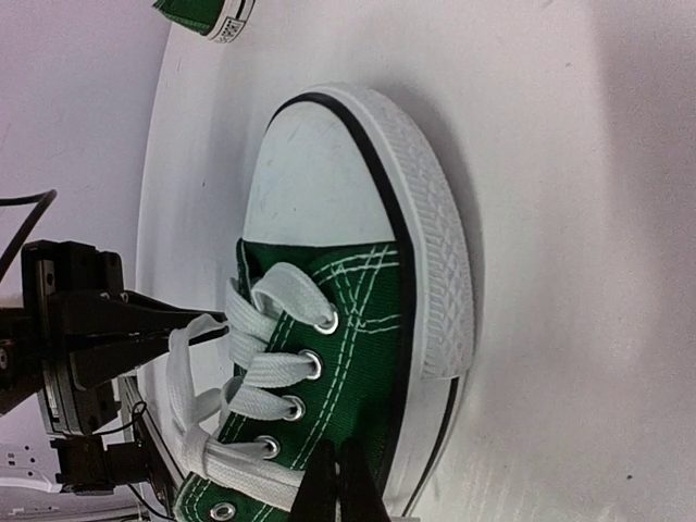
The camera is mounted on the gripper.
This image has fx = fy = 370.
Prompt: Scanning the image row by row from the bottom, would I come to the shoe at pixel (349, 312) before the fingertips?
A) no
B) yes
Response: A)

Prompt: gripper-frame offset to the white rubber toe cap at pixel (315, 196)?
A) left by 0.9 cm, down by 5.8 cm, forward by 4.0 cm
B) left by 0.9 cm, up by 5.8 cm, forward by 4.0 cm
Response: B)

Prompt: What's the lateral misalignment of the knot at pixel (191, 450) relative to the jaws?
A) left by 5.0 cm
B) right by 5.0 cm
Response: A)

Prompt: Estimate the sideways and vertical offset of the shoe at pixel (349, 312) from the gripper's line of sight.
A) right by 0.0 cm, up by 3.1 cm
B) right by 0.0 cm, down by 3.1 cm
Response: A)

